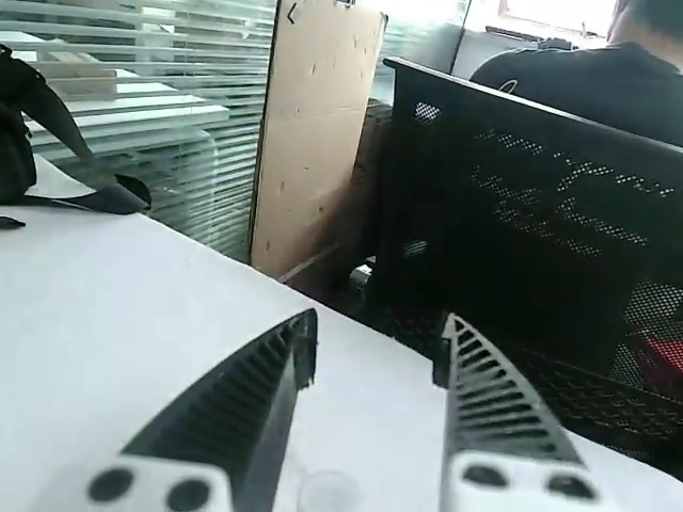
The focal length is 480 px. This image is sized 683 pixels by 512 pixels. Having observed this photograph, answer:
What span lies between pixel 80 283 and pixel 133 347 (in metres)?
0.10

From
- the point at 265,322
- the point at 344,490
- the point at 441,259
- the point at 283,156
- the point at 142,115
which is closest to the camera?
the point at 344,490

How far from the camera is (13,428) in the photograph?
28.9 centimetres

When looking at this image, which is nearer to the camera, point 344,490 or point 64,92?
point 344,490

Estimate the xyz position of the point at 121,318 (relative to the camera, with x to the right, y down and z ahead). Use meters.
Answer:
(-0.191, 0.051, 0.400)

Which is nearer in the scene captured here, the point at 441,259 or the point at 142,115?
the point at 441,259

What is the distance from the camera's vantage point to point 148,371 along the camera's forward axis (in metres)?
0.35

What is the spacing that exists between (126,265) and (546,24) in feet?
6.16

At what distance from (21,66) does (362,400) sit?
0.46 m

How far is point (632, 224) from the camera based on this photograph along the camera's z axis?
479 millimetres

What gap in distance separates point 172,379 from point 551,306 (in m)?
0.41

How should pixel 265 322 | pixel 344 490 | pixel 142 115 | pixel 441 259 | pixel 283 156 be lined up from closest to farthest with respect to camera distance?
pixel 344 490, pixel 265 322, pixel 441 259, pixel 142 115, pixel 283 156

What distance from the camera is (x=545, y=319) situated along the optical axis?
556 millimetres

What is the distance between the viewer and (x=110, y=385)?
13.20 inches

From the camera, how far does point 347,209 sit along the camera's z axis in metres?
1.53

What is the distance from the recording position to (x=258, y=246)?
3.848 ft

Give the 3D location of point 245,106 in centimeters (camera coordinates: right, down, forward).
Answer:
(-22.1, -31.4, 100.7)

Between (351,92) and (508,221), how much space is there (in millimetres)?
846

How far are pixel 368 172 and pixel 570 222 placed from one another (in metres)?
1.11

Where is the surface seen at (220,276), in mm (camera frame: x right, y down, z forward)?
(-131, 20, 481)

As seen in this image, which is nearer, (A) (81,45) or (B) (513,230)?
(B) (513,230)

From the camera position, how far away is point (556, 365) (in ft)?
1.77

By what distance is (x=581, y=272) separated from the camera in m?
0.52
